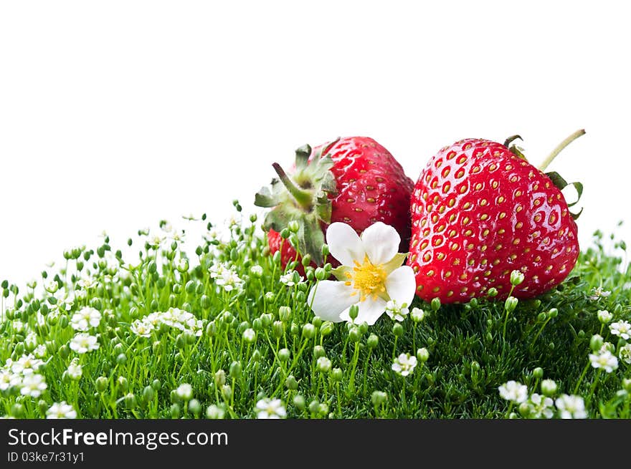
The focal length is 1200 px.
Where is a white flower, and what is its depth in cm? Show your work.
Location: (363, 274)
Edges: (330, 321), (395, 230)
Apparent size = √((395 − 330)² + (321 − 230)²) = 112 px
Real size ≈ 2.6 cm
Distance = focal length × real size / apparent size = 1200 × 2.6 / 112 = 27.9 cm
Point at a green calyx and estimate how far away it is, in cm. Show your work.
Location: (302, 199)
Edges: (300, 252), (307, 144)
Apparent size = √((307 − 300)² + (252 − 144)²) = 108 px
Real size ≈ 2.6 cm
Distance = focal length × real size / apparent size = 1200 × 2.6 / 108 = 28.9 cm
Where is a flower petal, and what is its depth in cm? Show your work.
Location: (330, 299)
Edges: (309, 303), (356, 295)
Apparent size = √((356 − 309)² + (303 − 295)²) = 48 px
Real size ≈ 1.1 cm
Distance = focal length × real size / apparent size = 1200 × 1.1 / 48 = 27.5 cm
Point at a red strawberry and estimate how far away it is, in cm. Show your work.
Location: (489, 224)
Edges: (411, 224), (575, 224)
Apparent size = 575 − 411 = 164 px
Real size ≈ 3.7 cm
Distance = focal length × real size / apparent size = 1200 × 3.7 / 164 = 27.1 cm
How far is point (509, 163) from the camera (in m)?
0.27
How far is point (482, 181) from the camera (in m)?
0.27
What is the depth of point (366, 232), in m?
0.28
